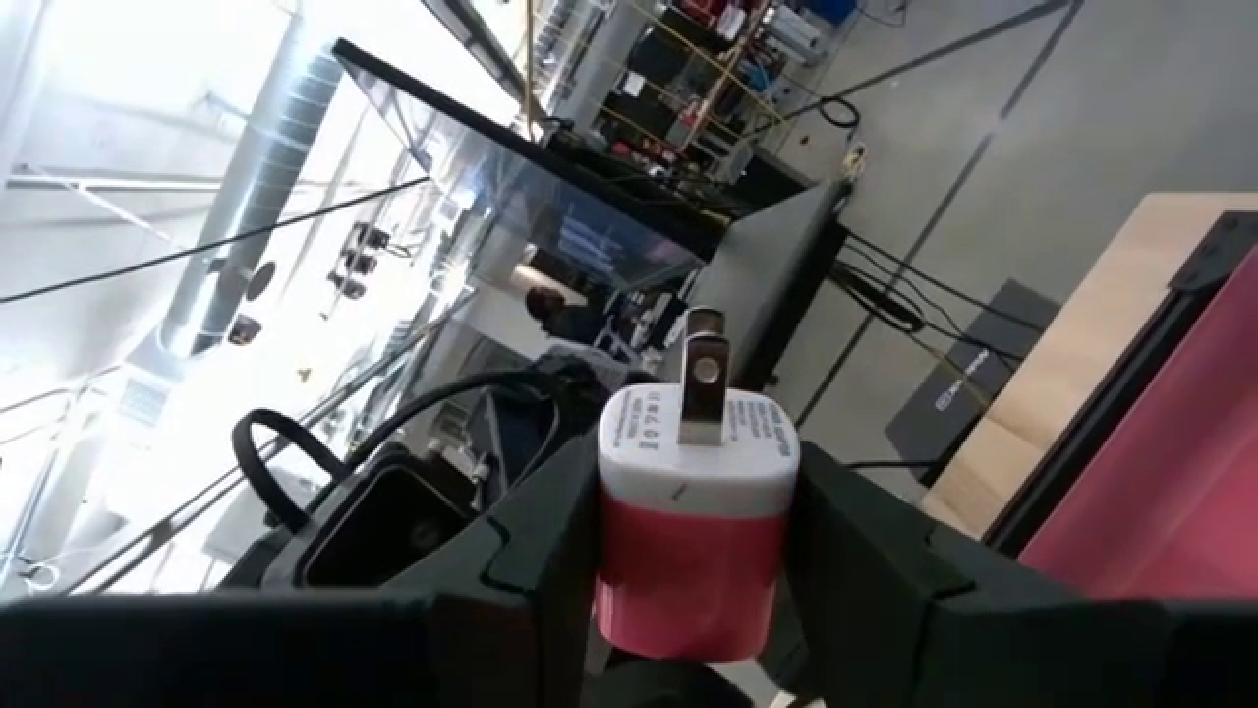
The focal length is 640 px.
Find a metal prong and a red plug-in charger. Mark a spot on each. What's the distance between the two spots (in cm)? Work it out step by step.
Metal prong: pixel (704, 362), depth: about 8.8 cm
Red plug-in charger: pixel (696, 439), depth: about 9.0 cm
Gap across the image: about 1.1 cm
Depth gap = 9.0 - 8.8 = 0.2 cm
Distance = sqrt(gap across the image^2 + depth gap^2) = sqrt(1.1^2 + 0.2^2) = 1.1 cm
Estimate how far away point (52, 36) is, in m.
2.194
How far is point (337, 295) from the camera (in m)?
4.566
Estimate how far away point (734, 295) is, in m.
1.017
